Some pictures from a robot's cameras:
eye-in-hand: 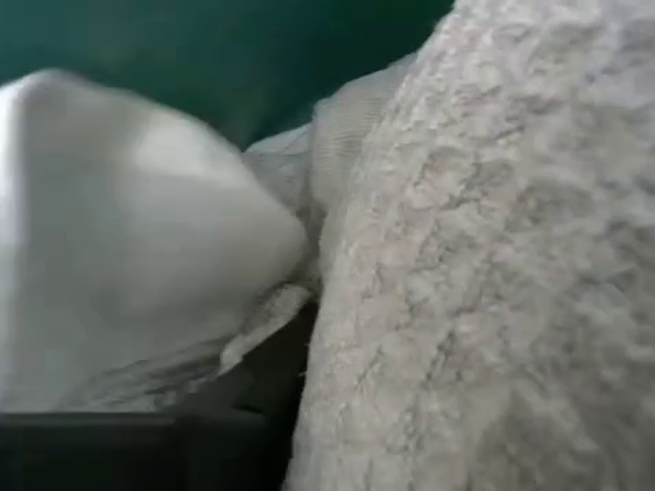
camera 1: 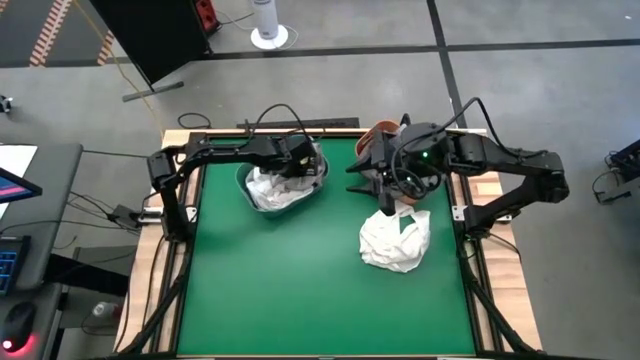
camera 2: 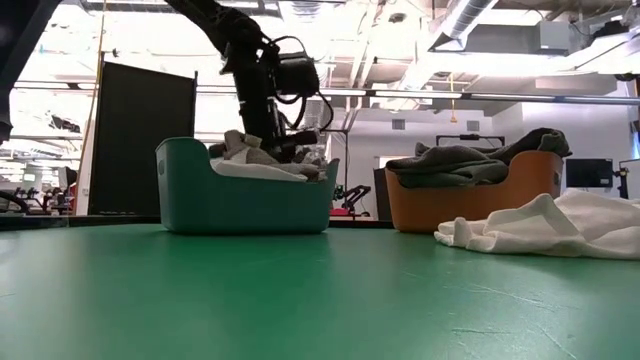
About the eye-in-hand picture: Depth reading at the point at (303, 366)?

73 millimetres

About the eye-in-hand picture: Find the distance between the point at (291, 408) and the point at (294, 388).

3 millimetres

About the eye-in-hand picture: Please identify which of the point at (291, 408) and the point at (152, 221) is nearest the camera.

The point at (291, 408)

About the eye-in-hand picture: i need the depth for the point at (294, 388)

67 millimetres

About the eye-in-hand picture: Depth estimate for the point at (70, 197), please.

98 millimetres

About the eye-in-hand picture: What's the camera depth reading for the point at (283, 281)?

111 millimetres

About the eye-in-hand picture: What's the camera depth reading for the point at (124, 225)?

100 millimetres

